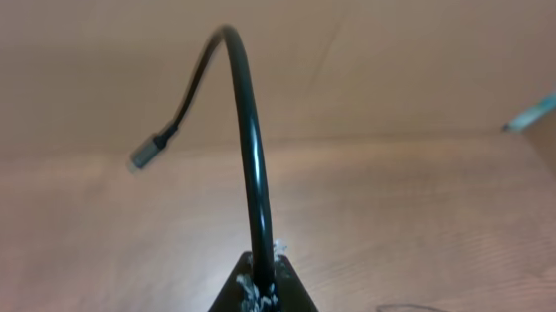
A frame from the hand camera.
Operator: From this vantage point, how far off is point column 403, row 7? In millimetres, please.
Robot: 491
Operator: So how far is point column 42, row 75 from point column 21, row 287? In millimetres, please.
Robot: 309
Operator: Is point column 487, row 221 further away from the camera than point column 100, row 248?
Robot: yes
